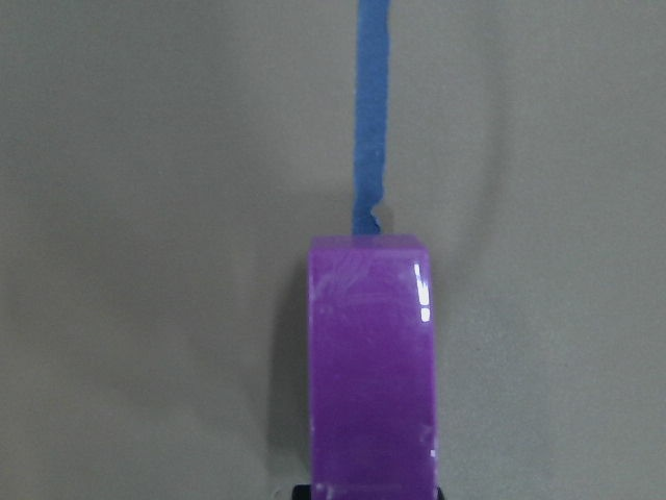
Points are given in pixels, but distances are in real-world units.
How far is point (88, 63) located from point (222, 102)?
Somewhere around 1.6 inches.
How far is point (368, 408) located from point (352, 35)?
Somewhere around 4.2 inches.
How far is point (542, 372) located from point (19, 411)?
Somewhere around 7.1 inches.
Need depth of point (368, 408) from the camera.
It's about 4.9 inches away.
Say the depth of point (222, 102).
It's 5.9 inches away.
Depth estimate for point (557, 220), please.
Around 6.2 inches.
